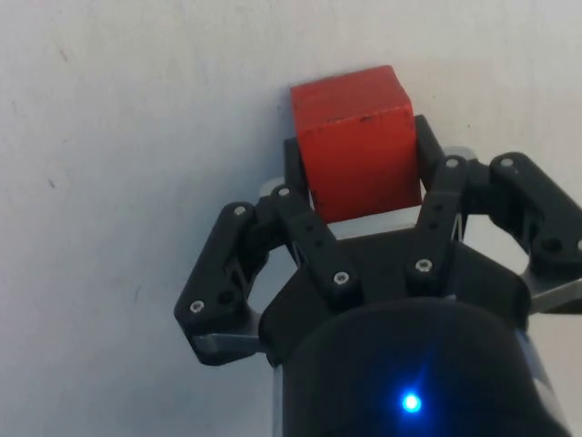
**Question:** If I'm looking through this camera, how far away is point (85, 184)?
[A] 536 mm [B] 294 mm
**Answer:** B

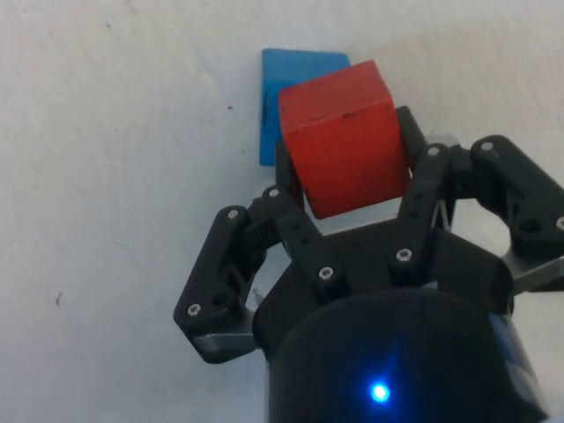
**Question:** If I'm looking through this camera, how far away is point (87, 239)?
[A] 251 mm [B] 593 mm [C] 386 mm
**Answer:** C

